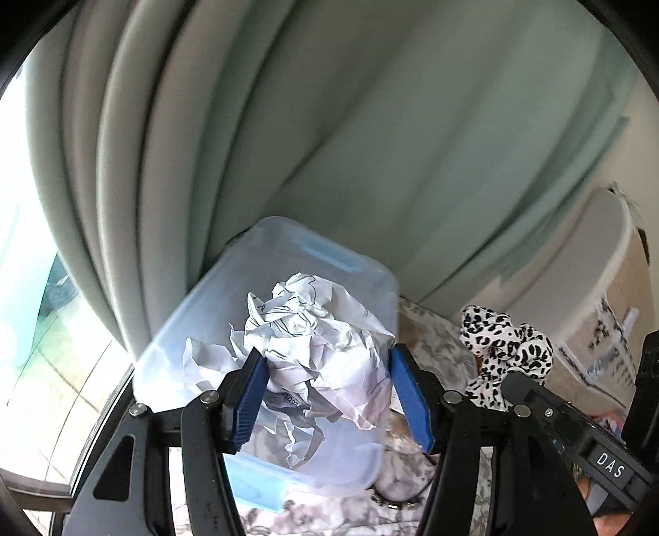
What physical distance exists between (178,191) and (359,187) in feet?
0.971

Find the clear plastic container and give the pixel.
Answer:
[297,252]

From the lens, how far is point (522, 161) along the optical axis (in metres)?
0.295

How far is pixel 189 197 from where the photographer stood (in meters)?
0.210

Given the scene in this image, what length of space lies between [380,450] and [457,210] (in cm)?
39.3

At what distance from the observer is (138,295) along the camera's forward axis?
0.677ft

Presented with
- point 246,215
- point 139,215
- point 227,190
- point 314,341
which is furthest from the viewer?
point 246,215

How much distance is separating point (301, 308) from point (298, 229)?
0.247 meters

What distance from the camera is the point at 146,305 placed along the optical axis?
22.7cm

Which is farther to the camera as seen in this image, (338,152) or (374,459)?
(338,152)

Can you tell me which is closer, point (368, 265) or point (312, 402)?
point (312, 402)

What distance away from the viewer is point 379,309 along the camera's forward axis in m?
0.323

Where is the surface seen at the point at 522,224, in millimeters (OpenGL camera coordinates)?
(369, 110, -370)

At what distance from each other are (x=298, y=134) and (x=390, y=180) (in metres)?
0.164

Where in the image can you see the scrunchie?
[507, 351]

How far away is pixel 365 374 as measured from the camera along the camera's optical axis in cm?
10.0

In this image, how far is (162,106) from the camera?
109mm

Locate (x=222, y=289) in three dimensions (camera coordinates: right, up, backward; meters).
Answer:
(-0.117, -0.008, -0.260)

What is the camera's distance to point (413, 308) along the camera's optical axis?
0.582 m
